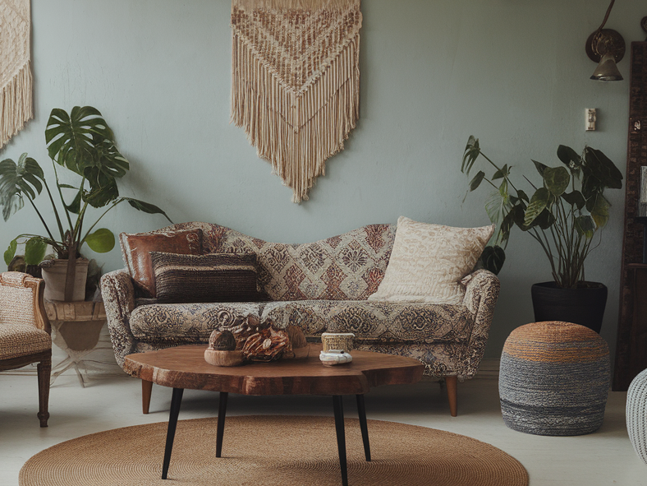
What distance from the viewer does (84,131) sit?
4378mm

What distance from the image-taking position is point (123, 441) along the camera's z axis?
321cm

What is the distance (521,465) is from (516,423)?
1.65ft

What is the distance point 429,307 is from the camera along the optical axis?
3830 mm

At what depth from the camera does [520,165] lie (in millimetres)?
4746

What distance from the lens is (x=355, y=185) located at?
15.5ft

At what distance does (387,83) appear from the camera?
15.4 feet

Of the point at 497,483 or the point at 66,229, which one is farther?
the point at 66,229

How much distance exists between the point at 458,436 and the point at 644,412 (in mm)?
750

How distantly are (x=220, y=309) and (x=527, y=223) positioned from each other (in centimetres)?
161

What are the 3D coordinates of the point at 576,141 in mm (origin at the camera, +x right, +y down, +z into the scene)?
(1435, -576, 4742)

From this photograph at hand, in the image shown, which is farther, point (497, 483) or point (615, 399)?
point (615, 399)

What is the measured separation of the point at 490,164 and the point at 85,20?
98.3 inches

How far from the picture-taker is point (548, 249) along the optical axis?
465 centimetres

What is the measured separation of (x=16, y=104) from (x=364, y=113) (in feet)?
6.72

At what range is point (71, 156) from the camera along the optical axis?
4.25 meters

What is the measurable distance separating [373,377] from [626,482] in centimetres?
99

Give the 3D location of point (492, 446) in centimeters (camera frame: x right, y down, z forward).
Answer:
(68, 82, 331)

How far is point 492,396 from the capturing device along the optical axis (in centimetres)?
428

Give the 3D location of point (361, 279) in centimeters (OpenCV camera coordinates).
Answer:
(21, 20, 443)

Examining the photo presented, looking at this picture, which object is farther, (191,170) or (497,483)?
(191,170)
